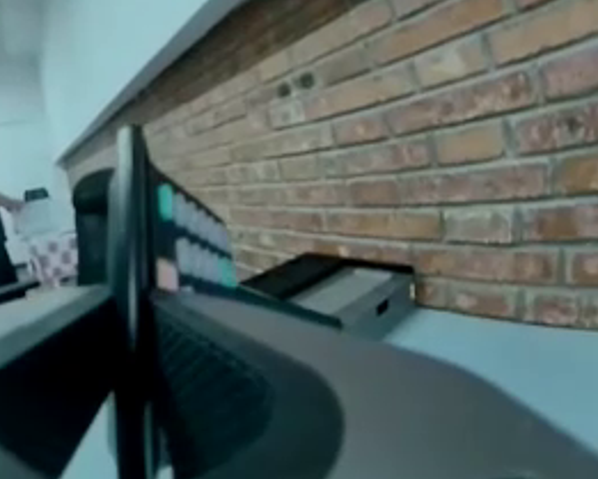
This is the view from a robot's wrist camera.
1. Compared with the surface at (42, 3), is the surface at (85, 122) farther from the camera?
nope
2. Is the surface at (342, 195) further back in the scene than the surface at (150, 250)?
yep
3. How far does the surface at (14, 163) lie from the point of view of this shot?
~127.8 inches
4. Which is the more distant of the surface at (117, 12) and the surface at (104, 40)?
the surface at (104, 40)
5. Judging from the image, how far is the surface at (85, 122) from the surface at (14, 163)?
~110.0 inches
